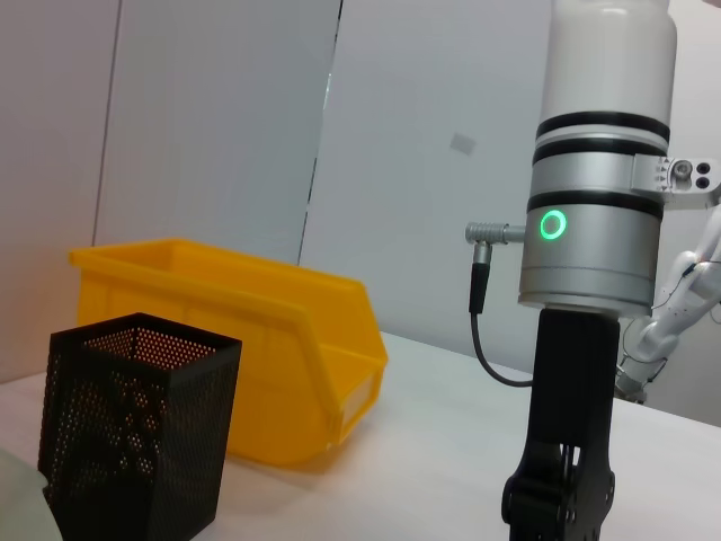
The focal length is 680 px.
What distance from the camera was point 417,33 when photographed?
0.888 metres

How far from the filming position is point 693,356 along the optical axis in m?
2.234

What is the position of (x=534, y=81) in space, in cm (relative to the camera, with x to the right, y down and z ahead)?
(22.2, -23.6, 84.8)

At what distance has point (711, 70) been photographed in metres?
2.247

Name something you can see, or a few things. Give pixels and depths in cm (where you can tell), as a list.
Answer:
- yellow bin (260, 361): 46.5 cm
- black mesh pen holder (136, 441)

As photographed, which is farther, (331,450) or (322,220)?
(322,220)

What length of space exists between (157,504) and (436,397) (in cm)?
39.3

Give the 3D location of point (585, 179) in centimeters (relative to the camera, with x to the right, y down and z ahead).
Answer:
(9.9, -4.0, 29.3)

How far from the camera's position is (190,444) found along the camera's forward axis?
0.356m

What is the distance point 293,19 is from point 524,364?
51.4cm

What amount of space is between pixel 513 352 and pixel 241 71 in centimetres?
48.0

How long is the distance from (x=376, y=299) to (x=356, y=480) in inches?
18.64

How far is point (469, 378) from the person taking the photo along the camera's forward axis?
2.529ft

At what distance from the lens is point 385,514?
17.72 inches

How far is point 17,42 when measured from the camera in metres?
0.484

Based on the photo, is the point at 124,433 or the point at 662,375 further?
the point at 662,375

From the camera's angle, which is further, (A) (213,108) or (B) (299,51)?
(B) (299,51)

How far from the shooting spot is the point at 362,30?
0.913 meters
